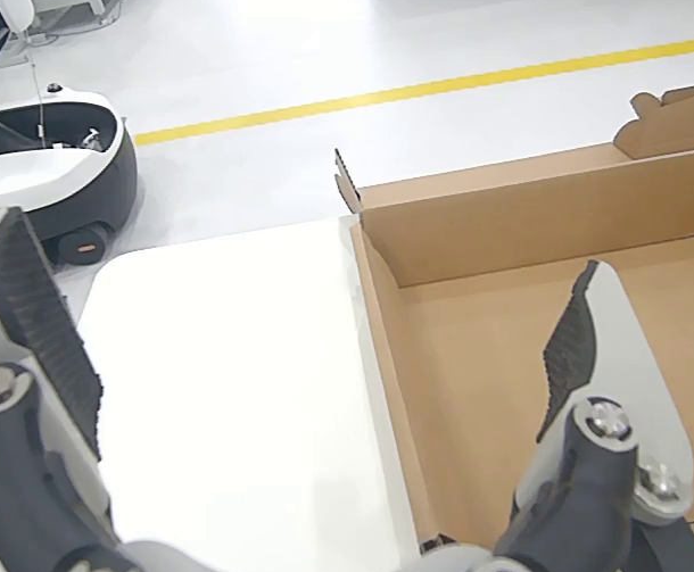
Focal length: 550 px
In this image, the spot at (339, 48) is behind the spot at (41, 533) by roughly 7.4 ft.
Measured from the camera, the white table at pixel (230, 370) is 1.3 ft away.
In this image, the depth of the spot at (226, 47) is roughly 8.1 ft.
